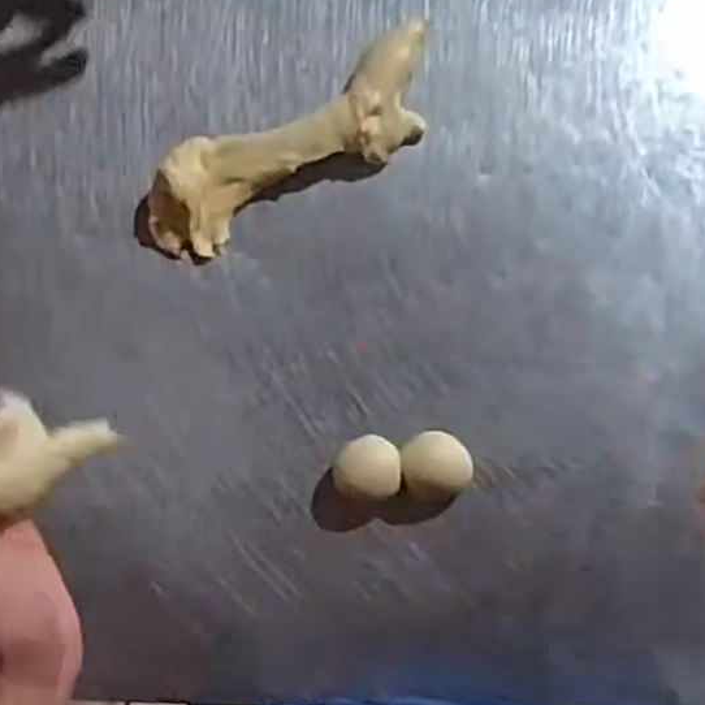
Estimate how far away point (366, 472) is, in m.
0.543
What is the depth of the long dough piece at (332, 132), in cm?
56.9
